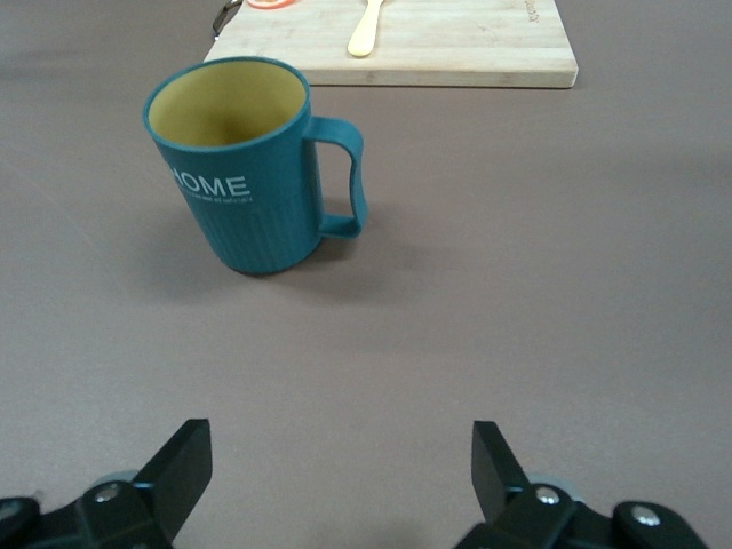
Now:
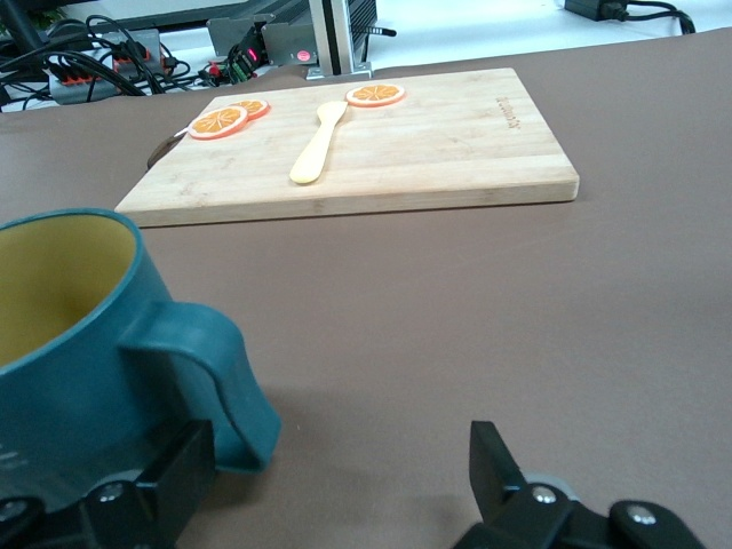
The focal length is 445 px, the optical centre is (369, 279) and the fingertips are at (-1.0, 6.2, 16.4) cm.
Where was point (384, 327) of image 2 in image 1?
[424, 167]
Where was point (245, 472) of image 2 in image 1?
[342, 238]
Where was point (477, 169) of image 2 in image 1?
[500, 56]
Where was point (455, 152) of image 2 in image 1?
[483, 40]
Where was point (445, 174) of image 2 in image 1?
[474, 58]
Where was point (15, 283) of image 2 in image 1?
[203, 105]
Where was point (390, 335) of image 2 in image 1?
[428, 172]
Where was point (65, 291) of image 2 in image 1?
[228, 115]
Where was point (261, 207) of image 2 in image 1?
[324, 74]
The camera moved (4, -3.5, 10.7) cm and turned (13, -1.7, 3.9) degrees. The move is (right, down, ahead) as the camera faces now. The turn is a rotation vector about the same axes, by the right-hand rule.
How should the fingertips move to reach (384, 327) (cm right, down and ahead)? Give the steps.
Match in image 1: (424, 167)
Lens distortion: small
Corrected for the turn = (424, 167) rotated by (-13, 1.7, -3.9) degrees = (431, 266)
Shift in y = 266 - 327 = -61 px
Pixels from centre = 266 - 279 = -13 px
Depth = (focal length * move down - pixels from centre * move ahead) / shift = (445 * (-3.5) - (-13) * 10.7) / (-61) = (-1557.5 - (-139.1)) / (-61) = -1418.4 / (-61) = 23.3 cm
Right of the camera = (x - centre x) * depth / focal length = (384 - 369) * 23.3 / 445 = 0.8 cm
Down from the camera = (y - centre y) * depth / focal length = (327 - 279) * 23.3 / 445 = 2.5 cm
Offset = (right, down, depth) - fingertips = (0.8, 2.5, 23.3) - (-1.0, 6.2, 16.4) = (1.8, -3.7, 6.9) cm
Between the fingers? no
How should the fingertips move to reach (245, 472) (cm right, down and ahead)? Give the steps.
Match in image 1: (342, 238)
Lens distortion: small
Corrected for the turn = (342, 238) rotated by (-13, 1.7, -3.9) degrees = (356, 341)
Shift in y = 341 - 472 = -131 px
Pixels from centre = 341 - 279 = 62 px
Depth = (focal length * move down - pixels from centre * move ahead) / shift = (445 * (-3.5) - 62 * 10.7) / (-131) = (-1557.5 - 663.4) / (-131) = -2220.9 / (-131) = 17.0 cm
Right of the camera = (x - centre x) * depth / focal length = (245 - 369) * 17.0 / 445 = -4.7 cm
Down from the camera = (y - centre y) * depth / focal length = (472 - 279) * 17.0 / 445 = 7.4 cm
Offset = (right, down, depth) - fingertips = (-4.7, 7.4, 17.0) - (-1.0, 6.2, 16.4) = (-3.7, 1.2, 0.6) cm
Between the fingers? maybe
